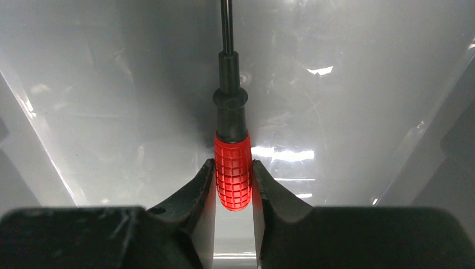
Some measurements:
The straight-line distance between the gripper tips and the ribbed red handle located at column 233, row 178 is 0.012 meters.
